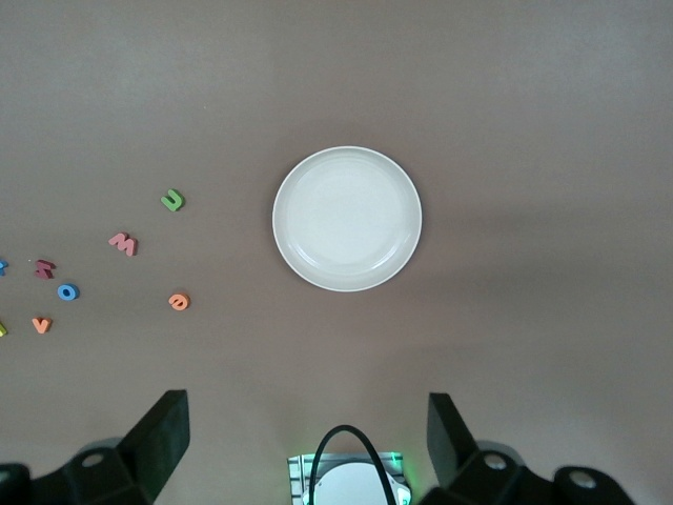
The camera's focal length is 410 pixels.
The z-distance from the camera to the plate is 55.5 cm.
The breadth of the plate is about 19.8 cm.
